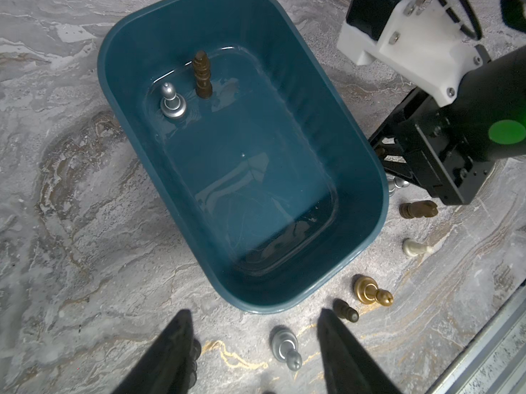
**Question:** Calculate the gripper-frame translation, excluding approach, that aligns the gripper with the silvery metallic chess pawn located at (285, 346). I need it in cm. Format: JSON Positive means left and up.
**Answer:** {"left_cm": -2.4, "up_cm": -12.7}

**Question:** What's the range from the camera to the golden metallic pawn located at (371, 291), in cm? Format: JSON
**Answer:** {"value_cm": 23.4}

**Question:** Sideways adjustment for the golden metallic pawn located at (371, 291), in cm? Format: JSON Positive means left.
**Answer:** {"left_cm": -11.0}

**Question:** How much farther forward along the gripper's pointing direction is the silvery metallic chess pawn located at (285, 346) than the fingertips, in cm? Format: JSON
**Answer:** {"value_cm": 6.9}

